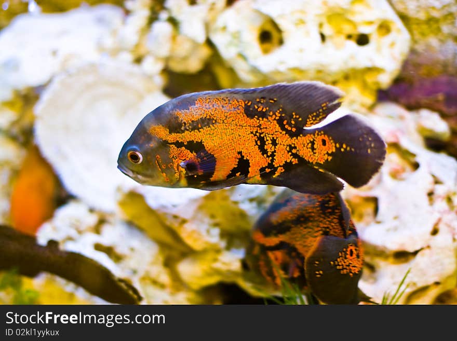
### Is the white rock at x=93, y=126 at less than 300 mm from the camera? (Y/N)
N.

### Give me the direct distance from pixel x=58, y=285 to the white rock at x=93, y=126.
187 mm.

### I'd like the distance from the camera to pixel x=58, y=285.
547 mm.

